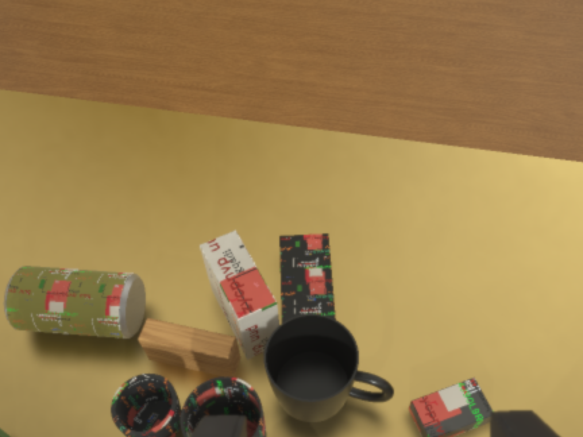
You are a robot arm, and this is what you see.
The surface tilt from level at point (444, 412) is 0°.
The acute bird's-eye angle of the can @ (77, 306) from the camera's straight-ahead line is 81°.
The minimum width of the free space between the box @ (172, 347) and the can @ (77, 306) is 0.7 inches.
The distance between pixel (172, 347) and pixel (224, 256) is 3.9 inches.
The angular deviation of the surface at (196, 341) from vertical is 90°.
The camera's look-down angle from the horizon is 52°.
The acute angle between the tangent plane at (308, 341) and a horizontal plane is 83°.
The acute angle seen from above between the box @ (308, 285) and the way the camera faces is 1°.
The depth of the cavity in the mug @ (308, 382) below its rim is 2.6 inches.
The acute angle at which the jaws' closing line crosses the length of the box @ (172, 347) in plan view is 14°.
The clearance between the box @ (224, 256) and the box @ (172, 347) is 0.2 inches.
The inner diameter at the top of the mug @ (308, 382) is 3.2 inches.
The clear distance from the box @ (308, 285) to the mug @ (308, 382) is 0.2 inches.
